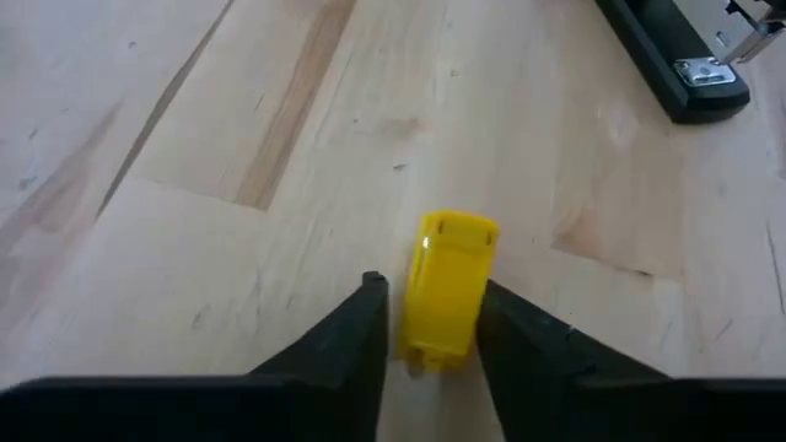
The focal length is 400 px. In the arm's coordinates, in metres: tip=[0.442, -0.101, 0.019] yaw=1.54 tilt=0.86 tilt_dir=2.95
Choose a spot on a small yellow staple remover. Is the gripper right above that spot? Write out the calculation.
Small yellow staple remover: at (448, 265)
Spot straight below the gripper: (433, 294)
Error right in the picture ≈ 0.001 m
Error up in the picture ≈ 0.004 m
Picture right, in the arm's axes = (cos(yaw), sin(yaw)) = (cos(1.54), sin(1.54)) = (0.031, 1.000)
Picture up, in the arm's axes = (-sin(yaw), cos(yaw)) = (-1.000, 0.031)
Move = error right × picture right + error up × picture up = 0.001 × (0.031, 1.000) + 0.004 × (-1.000, 0.031) = (-0.004, 0.001) m
Target = tip + move = (0.442, -0.101) + (-0.004, 0.001) = (0.438, -0.100) m
Length of the move = √((-0.004)² + 0.001²) = 0.004 m
Lined up (within 0.02 m)? 0.004 < 0.02, so yes
